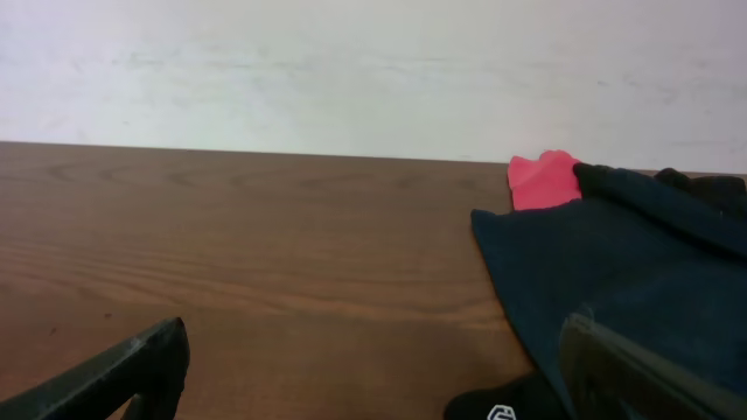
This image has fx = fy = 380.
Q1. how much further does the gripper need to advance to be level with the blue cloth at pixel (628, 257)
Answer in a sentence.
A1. Along where the gripper points, the separation between its tips and the blue cloth at pixel (628, 257) is 0.226m.

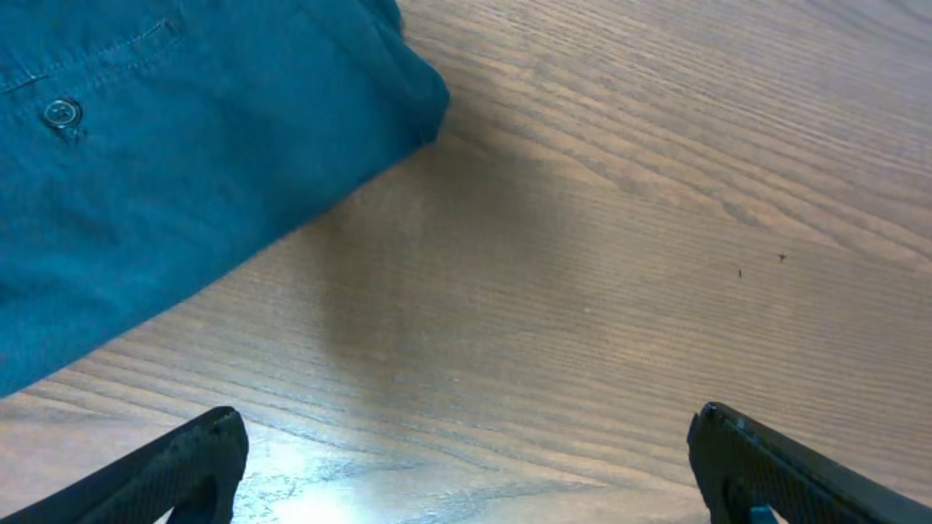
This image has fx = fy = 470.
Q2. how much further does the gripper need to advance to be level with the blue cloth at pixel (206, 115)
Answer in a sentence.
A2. Along where the gripper points, the separation between its tips and the blue cloth at pixel (206, 115) is 0.166m.

